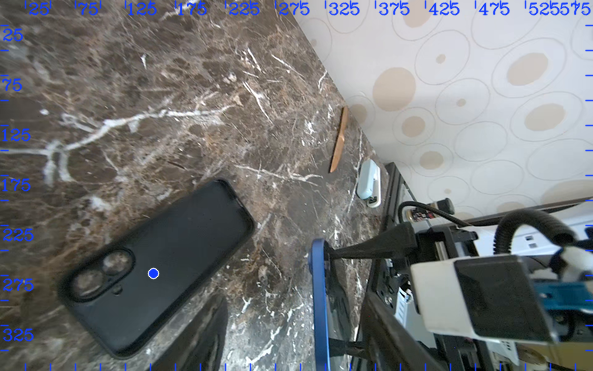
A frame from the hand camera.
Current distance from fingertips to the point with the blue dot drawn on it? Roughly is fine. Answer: approx. 14 cm
